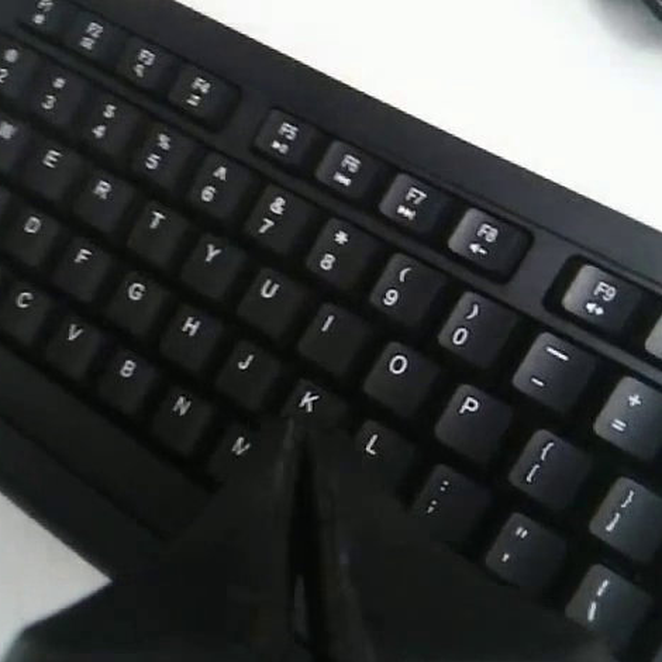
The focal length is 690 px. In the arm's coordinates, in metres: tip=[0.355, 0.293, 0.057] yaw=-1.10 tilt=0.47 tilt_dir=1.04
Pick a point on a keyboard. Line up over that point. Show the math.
Keyboard: pixel (135, 238)
Spot straight below the gripper: (352, 456)
Error right in the picture ≈ -0.062 m
Error up in the picture ≈ 0.055 m
Picture right, in the arm's axes = (cos(yaw), sin(yaw)) = (cos(-1.10), sin(-1.10)) = (0.454, -0.891)
Picture up, in the arm's axes = (-sin(yaw), cos(yaw)) = (0.891, 0.454)
Move = error right × picture right + error up × picture up = -0.062 × (0.454, -0.891) + 0.055 × (0.891, 0.454) = (0.021, 0.080) m
Goal = tip + move = (0.355, 0.293) + (0.021, 0.080) = (0.376, 0.373) m
Length of the move = √(0.021² + 0.080²) = 0.083 m
Lined up already (within 0.02 m)? 0.083 ≥ 0.02, so no
